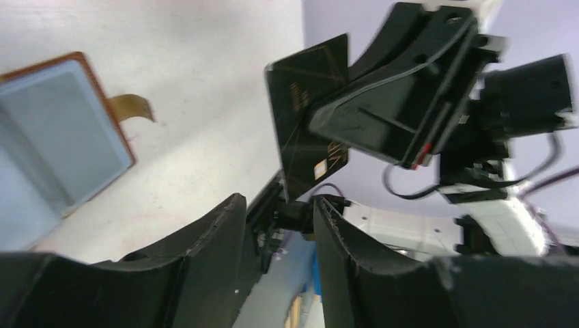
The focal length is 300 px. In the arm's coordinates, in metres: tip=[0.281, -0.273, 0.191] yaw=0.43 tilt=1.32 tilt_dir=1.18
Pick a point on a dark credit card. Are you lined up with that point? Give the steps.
Dark credit card: pixel (308, 74)
Going straight down, the gripper lands at: (55, 176)
Gap right in the picture ≈ 0.014 m
Gap up in the picture ≈ 0.063 m
Picture right, in the arm's axes = (cos(yaw), sin(yaw)) = (cos(0.43), sin(0.43)) = (0.909, 0.417)
Picture up, in the arm's axes = (-sin(yaw), cos(yaw)) = (-0.417, 0.909)
Move = gap right · picture right + gap up · picture up = 0.014 · (0.909, 0.417) + 0.063 · (-0.417, 0.909) = (-0.014, 0.063) m
Target = tip + move = (0.281, -0.273) + (-0.014, 0.063) = (0.267, -0.210) m
Distance to move = √((-0.014)² + 0.063²) = 0.065 m
Lined up (within 0.02 m)? 0.065 ≥ 0.02, so no
